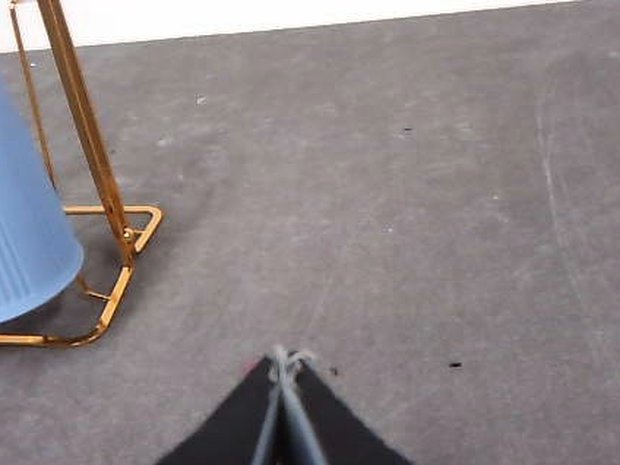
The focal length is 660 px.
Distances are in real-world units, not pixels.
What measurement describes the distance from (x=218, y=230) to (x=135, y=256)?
0.051 meters

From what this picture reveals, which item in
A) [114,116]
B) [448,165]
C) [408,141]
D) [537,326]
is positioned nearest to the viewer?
[537,326]

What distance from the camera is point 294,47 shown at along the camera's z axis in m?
0.662

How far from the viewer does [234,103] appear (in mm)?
556

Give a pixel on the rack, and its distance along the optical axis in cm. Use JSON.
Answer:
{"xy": [79, 116], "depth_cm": 31.5}

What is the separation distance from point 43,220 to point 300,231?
5.94 inches

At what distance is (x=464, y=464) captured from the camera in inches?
9.63

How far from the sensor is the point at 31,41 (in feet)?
2.406

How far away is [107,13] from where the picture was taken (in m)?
0.716

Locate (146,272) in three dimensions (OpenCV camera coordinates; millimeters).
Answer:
(-90, 22, 360)

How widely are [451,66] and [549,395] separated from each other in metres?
0.378

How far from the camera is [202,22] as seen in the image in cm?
72.2

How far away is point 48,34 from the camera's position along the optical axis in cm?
29.4

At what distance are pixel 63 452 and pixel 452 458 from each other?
15.3cm

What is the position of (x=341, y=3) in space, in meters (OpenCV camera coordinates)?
(0.033, -0.245, 0.714)

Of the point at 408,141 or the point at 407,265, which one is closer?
the point at 407,265

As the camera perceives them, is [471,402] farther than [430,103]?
No

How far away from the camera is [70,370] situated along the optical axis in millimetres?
301
